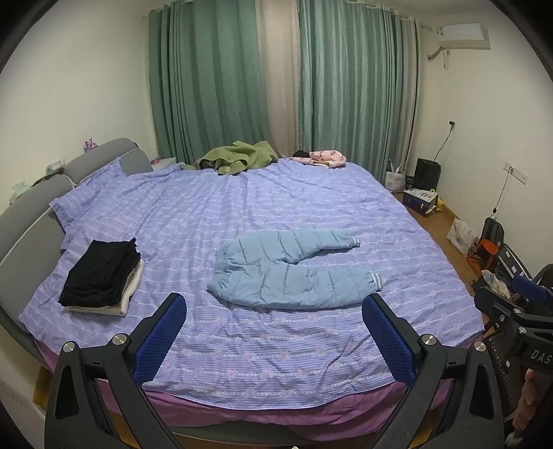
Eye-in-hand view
**Is the spot at (415,309) more distant from the camera than 0.3 meters? Answer yes or no.**
Yes

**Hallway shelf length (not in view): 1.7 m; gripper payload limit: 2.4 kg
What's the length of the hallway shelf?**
1.7 m

**whether the spot at (308,150) is farther from the viewer than the striped purple bed cover seen at (242,207)
Answer yes or no.**
Yes

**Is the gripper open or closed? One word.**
Open

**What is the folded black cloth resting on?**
It is on top of a folded beige cloth on the bed.

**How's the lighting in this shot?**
Bright and fairly even

**Which one is closer to the lens, the spot at (320,116) or the spot at (316,381), in this image?**
spot at (316,381)

